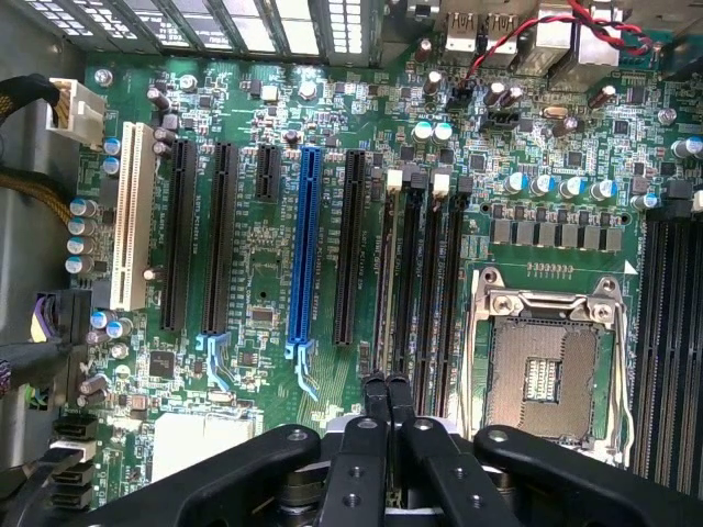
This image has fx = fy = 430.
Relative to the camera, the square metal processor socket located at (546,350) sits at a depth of 20.3 centimeters.
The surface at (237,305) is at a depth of 20.9 centimeters.
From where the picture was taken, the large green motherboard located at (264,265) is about 20.8 centimeters away.
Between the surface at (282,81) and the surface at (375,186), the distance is 6.7 centimeters.
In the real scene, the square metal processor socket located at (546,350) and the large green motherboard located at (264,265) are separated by 14.0 centimeters, point to point.
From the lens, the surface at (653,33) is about 19.2 centimeters away.
